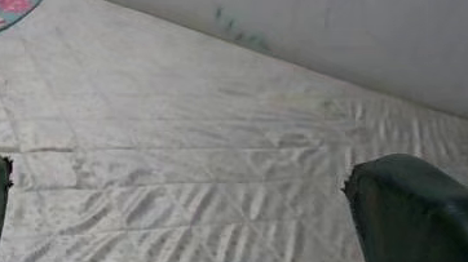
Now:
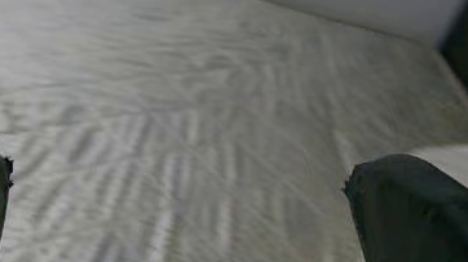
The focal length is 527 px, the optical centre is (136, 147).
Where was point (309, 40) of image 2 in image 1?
[396, 126]
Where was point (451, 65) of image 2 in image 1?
out of view
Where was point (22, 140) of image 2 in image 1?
[86, 196]
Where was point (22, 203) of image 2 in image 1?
[75, 255]
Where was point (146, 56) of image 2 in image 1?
[220, 128]
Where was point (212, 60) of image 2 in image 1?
[288, 137]
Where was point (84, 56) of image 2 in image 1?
[160, 123]
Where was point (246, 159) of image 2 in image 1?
[307, 239]
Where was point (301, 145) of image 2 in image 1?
hidden
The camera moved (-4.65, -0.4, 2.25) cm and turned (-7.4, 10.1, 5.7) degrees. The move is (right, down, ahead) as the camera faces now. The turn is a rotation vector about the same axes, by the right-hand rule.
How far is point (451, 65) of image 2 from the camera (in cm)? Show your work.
Same point in image 1: out of view, so can't triangulate
Depth ≈ 125.9 cm
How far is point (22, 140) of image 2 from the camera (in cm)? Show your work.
Same point in image 1: (86, 196)
Lens distortion: small
Corrected for the turn = (86, 196) rotated by (7.4, -10.1, -5.7) degrees = (-8, 138)
Parallax in x = -8 - 22 = -30 px
Pixels from centre = -8 - 136 = -144 px
Depth = (focal length * move right - pixels from centre * move ahead) / parallax = (527 * (-4.65) - (-144) * 2.25) / (-30) = (-2450.55 - (-324)) / (-30) = -2126.55 / (-30) = 70.9 cm
